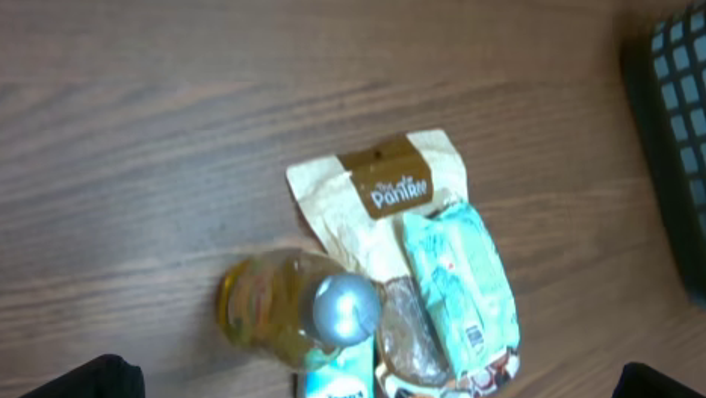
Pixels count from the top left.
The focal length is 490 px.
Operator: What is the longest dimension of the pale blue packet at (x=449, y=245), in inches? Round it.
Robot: approximately 5 inches
